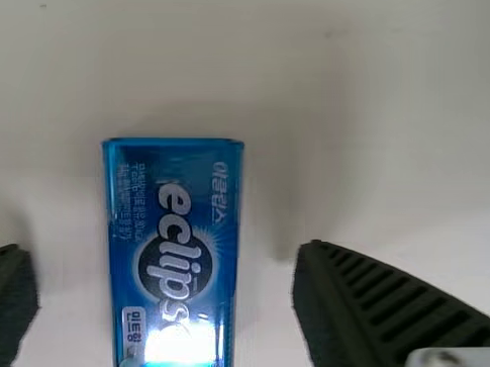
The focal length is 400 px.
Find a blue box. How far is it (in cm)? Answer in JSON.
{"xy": [173, 187], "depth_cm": 10.5}
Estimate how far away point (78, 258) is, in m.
0.125
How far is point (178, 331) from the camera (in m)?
0.116
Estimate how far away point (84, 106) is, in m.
0.112
